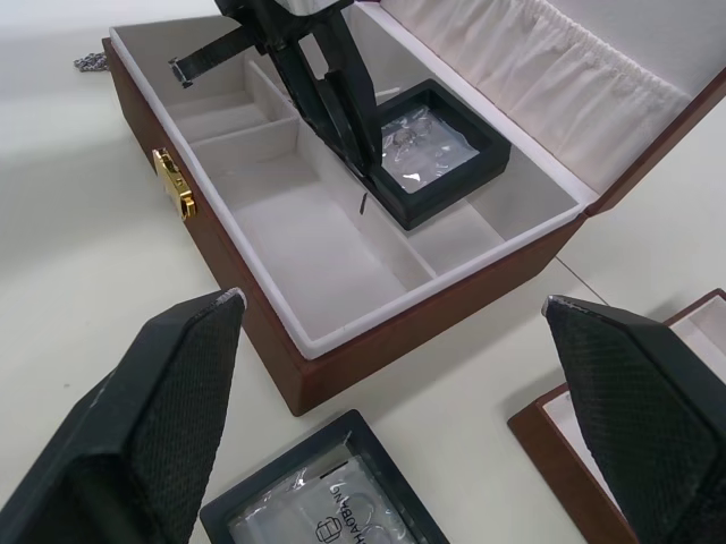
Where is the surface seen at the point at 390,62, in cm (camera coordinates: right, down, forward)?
(2.0, -14.1, 29.9)

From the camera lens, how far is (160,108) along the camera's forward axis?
20.7 centimetres

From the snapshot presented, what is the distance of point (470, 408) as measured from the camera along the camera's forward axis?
8.47 inches

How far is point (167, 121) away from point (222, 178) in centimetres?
5.8

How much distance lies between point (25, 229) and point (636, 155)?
0.32 metres

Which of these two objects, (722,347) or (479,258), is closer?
(479,258)

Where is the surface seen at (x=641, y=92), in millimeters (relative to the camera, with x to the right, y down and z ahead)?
(139, -88, 216)

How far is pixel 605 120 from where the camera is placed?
0.23 m

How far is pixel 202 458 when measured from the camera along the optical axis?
7.8cm

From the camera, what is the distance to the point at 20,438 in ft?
0.56

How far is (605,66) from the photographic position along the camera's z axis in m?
0.23

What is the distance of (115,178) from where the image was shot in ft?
0.83

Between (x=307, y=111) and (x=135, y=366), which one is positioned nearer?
(x=135, y=366)

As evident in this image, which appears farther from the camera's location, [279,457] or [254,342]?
[254,342]

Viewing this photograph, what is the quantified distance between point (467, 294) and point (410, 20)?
20.8 centimetres

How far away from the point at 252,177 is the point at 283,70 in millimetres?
70

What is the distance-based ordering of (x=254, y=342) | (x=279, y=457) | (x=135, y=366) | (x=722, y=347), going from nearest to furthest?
(x=135, y=366) < (x=279, y=457) < (x=254, y=342) < (x=722, y=347)

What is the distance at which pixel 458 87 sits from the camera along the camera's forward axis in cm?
27.0

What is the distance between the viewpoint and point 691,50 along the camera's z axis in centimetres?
19.9

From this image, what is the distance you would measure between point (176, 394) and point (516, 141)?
23.9cm

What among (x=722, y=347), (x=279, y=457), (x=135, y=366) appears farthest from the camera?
(x=722, y=347)

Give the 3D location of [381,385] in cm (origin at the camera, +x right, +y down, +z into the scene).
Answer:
(1.0, 5.5, 21.3)

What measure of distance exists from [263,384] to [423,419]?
76mm
